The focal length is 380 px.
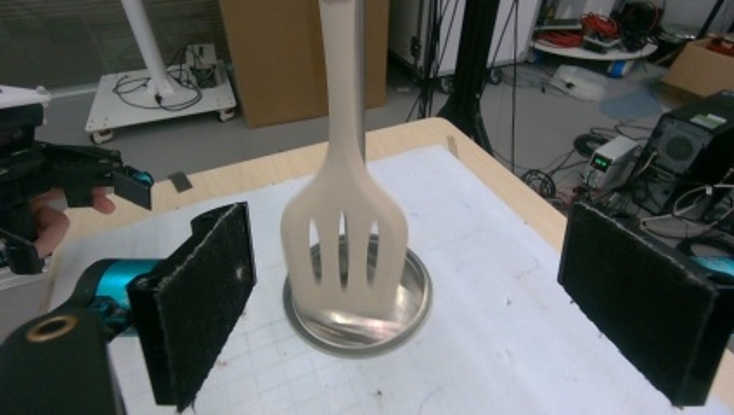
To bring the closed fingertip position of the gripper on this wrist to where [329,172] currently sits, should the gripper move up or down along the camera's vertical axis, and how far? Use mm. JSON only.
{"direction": "up", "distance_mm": 26}

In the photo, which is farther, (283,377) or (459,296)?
(459,296)

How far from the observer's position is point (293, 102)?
1834 millimetres

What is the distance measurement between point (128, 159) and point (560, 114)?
2.141 m

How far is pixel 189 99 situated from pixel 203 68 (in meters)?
0.177

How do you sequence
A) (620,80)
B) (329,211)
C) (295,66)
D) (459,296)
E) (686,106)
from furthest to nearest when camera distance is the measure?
(620,80) → (295,66) → (686,106) → (459,296) → (329,211)

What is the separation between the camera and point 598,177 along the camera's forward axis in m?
1.474

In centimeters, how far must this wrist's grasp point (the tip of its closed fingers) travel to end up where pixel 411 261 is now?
29.5

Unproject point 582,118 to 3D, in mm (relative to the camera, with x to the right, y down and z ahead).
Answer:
(1150, -472, 1996)

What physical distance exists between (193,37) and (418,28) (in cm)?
128.0

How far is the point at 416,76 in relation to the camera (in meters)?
2.164

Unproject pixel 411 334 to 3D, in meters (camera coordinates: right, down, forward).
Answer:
(0.040, 0.115, 0.338)

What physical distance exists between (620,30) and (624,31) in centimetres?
2.4

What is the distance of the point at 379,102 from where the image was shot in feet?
6.581

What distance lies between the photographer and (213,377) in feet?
1.020

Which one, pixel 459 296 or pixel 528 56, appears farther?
pixel 528 56

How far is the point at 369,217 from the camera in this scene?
0.734 feet

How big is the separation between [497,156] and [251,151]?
111.8 cm

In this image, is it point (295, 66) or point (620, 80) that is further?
point (620, 80)

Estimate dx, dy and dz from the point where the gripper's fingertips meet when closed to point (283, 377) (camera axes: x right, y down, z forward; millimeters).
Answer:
(-78, 136, 199)

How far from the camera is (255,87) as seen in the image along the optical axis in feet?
5.675

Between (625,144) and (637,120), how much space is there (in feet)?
2.241

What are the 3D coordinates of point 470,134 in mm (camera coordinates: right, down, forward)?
(388, -274, 1416)

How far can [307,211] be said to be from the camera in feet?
0.748

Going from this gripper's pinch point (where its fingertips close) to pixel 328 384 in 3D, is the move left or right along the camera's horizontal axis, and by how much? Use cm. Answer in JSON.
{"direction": "left", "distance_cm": 4.1}

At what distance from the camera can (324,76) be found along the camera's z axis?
1804 mm

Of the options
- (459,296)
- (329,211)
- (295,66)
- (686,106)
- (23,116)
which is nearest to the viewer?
(329,211)
